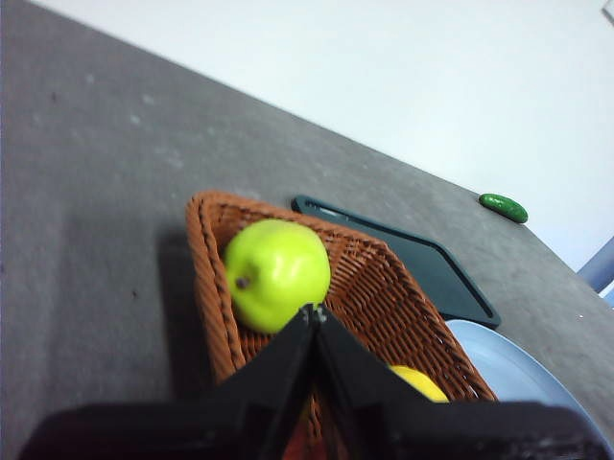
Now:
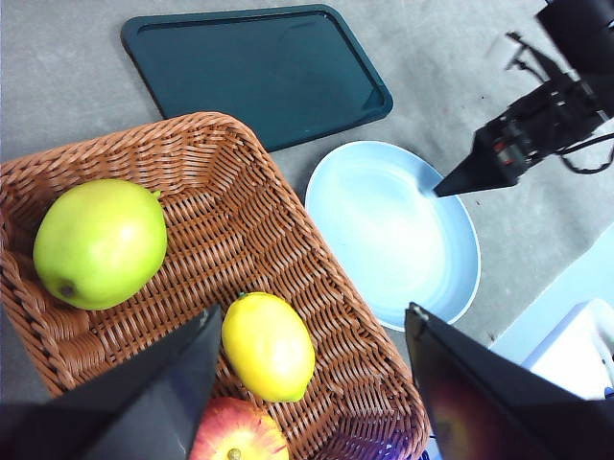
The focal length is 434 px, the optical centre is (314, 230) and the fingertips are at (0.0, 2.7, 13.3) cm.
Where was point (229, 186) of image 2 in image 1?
[366, 302]
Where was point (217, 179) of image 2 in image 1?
[355, 294]
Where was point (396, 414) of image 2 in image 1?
out of view
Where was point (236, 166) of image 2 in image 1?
[378, 283]
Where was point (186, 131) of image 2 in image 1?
[346, 238]
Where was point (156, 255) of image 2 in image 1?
[321, 287]
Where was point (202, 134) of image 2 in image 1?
[357, 247]
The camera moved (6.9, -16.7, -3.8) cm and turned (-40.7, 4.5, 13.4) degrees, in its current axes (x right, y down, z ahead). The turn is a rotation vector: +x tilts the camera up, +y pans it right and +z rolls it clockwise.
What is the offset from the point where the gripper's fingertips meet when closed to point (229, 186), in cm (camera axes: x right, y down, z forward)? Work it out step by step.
Same point in image 1: (366, 302)
Lens distortion: small
Corrected for the turn = (366, 302) rotated by (40.7, -4.5, -13.4) degrees = (312, -43)
Shift in y = -43 - 186 = -229 px
Pixels from centre = -43 - 230 = -273 px
Depth = (focal length * move down - pixels from centre * move ahead) / shift = (434 * (-16.7) - (-273) * (-3.8)) / (-229) = (-7247.8 - 1037.4) / (-229) = -8285.2 / (-229) = 36.2 cm
Right of the camera = (x - centre x) * depth / focal length = (229 - 314) * 36.2 / 434 = -7.1 cm
Down from the camera = (y - centre y) * depth / focal length = (186 - 230) * 36.2 / 434 = -3.7 cm
From the fingertips = (right, down, depth) - fingertips = (-7.1, -3.7, 36.2) - (0.0, 2.7, 13.3) = (-7.1, -6.4, 22.9) cm
Is that point where the fingertips would close? no
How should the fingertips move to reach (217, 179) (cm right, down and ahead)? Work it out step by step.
Same point in image 1: (355, 294)
Lens distortion: small
Corrected for the turn = (355, 294) rotated by (40.7, -4.5, -13.4) degrees = (298, -51)
Shift in y = -51 - 179 = -230 px
Pixels from centre = -51 - 230 = -281 px
Depth = (focal length * move down - pixels from centre * move ahead) / shift = (434 * (-16.7) - (-281) * (-3.8)) / (-230) = (-7247.8 - 1067.8) / (-230) = -8315.6 / (-230) = 36.2 cm
Right of the camera = (x - centre x) * depth / focal length = (217 - 314) * 36.2 / 434 = -8.1 cm
Down from the camera = (y - centre y) * depth / focal length = (179 - 230) * 36.2 / 434 = -4.3 cm
From the fingertips = (right, down, depth) - fingertips = (-8.1, -4.3, 36.2) - (0.0, 2.7, 13.3) = (-8.1, -7.0, 22.9) cm
Is that point where the fingertips would close? no
